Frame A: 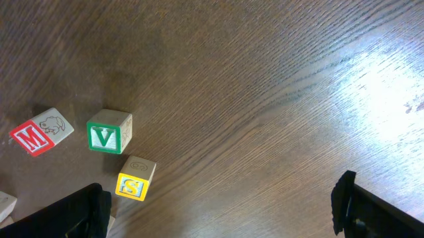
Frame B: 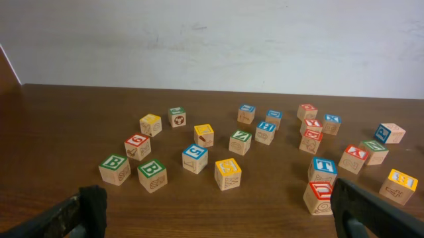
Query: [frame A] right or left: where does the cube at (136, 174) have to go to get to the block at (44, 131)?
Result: left
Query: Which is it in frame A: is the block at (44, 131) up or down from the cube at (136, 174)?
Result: up
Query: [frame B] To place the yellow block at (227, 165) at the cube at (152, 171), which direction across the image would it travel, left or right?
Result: left
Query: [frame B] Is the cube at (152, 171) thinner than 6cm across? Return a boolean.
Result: true
